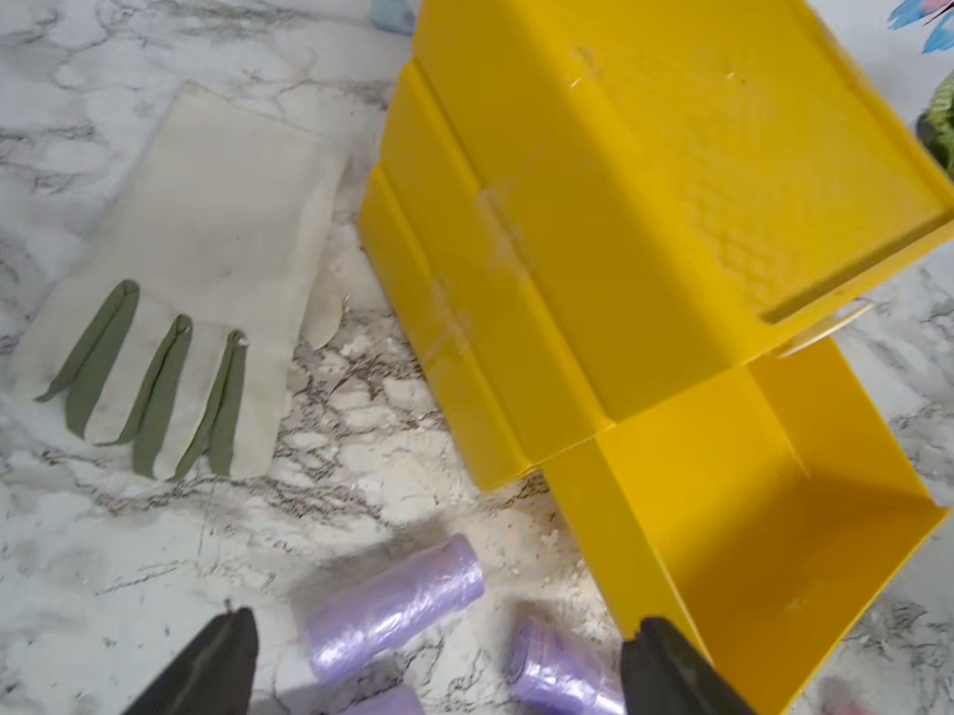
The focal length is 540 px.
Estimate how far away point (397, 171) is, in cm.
30.6
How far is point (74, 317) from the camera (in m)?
0.32
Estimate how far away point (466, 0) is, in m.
0.22
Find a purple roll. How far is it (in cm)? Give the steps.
Pixel: (376, 615)
Endpoints: (307, 654), (476, 560)
Size in the image = sqrt((476 - 307)**2 + (654 - 560)**2) = 193 px
True size ~ 10.0 cm
Depth = focal length * true size / size in the image = 540 * 10.0 / 193 = 28.0 cm
